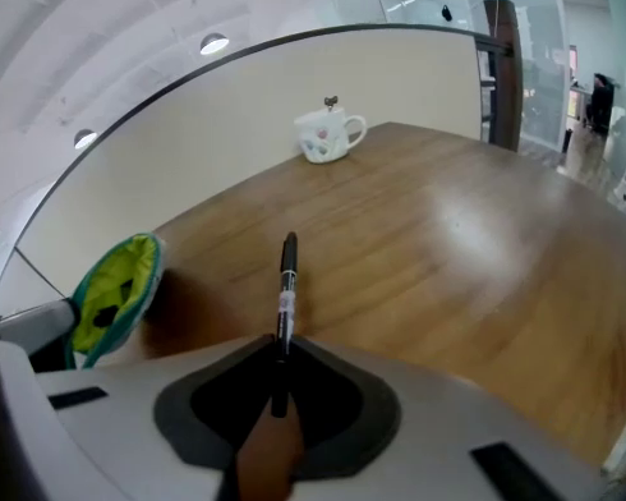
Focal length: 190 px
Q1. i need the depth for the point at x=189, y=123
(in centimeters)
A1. 30.5

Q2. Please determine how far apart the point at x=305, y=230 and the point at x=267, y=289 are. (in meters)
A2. 0.083

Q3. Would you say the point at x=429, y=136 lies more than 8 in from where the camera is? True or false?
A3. True

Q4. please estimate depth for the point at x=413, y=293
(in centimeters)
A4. 13.5

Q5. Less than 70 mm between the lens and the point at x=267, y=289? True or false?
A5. False

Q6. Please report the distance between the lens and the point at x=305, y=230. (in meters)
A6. 0.222

